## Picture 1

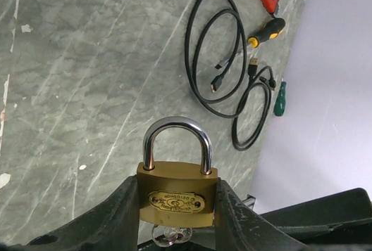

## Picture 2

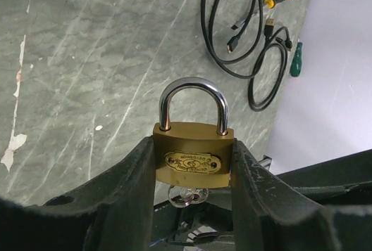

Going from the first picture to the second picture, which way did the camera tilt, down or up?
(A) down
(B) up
A
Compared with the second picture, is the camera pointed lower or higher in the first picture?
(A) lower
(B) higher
B
